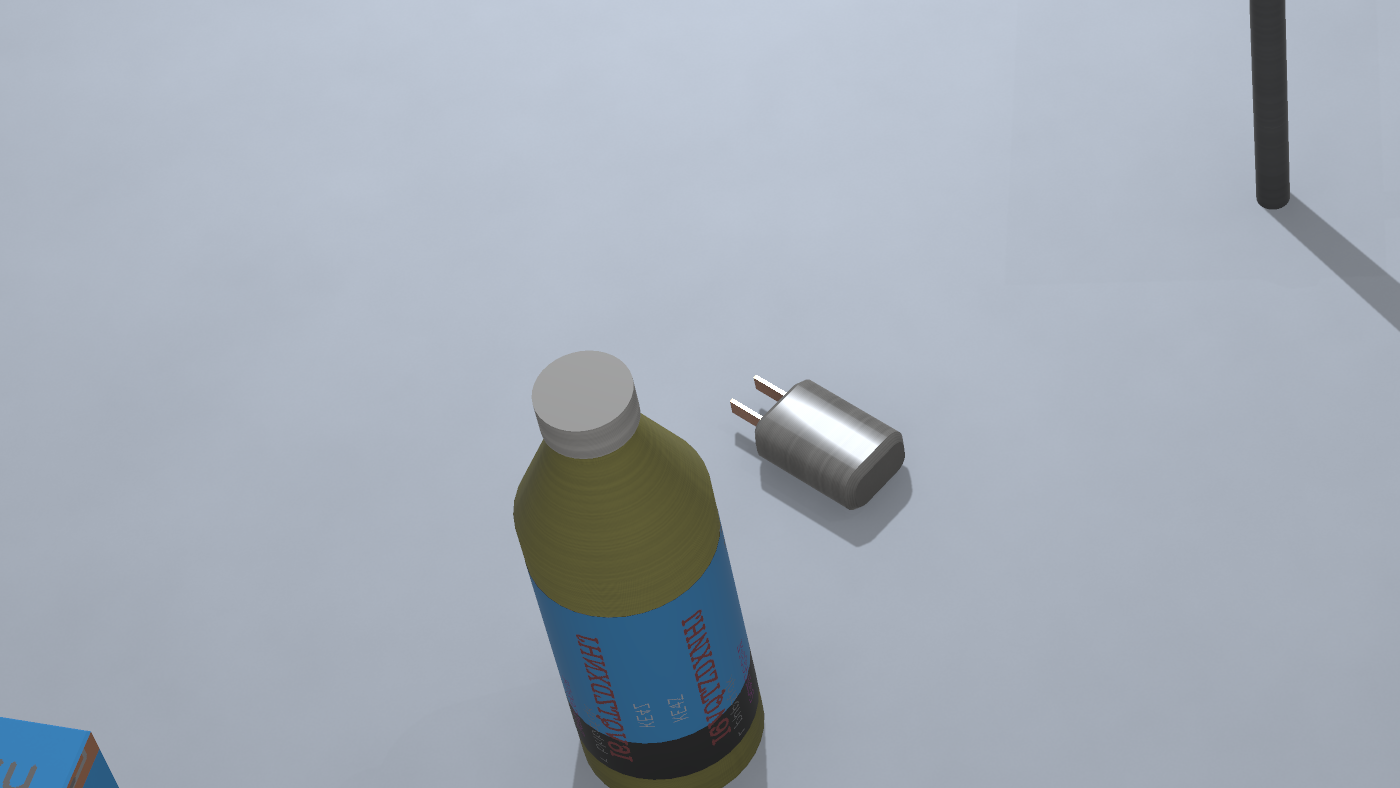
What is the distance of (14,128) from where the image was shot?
1.40 meters

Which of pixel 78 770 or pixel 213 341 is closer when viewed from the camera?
pixel 78 770

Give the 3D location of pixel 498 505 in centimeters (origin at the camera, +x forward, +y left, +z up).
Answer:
(125.2, 7.0, -3.9)

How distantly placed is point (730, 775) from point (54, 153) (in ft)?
1.33

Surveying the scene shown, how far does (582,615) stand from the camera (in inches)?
42.81

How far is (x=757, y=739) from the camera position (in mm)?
1172

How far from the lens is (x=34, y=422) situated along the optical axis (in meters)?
1.31

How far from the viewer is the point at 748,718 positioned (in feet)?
3.80

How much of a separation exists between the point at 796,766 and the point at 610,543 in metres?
0.14

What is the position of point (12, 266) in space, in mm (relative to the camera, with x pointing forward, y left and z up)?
(1356, 258, 48)

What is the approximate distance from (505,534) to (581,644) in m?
0.15

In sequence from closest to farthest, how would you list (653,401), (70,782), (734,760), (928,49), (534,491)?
(70,782)
(534,491)
(734,760)
(653,401)
(928,49)

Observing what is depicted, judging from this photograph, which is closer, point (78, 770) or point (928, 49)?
point (78, 770)

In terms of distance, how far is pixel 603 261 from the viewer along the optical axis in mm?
1315

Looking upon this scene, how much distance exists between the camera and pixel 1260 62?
1.23m

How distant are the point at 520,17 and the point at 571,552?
38.4cm

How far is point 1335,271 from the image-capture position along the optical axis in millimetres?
1264
